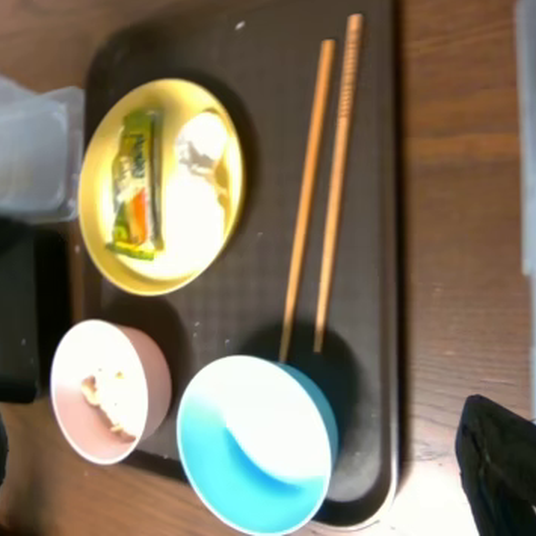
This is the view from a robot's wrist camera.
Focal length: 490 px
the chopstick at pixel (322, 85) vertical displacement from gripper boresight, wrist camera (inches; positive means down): -1.6
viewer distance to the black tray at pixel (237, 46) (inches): 15.6
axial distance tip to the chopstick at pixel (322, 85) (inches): 11.9
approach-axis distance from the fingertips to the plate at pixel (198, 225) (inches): 12.1
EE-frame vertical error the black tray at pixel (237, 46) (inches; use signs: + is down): -2.6
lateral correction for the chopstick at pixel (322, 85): right
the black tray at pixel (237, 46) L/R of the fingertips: right
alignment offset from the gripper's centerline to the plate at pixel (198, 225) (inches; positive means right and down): [-0.8, 2.7]
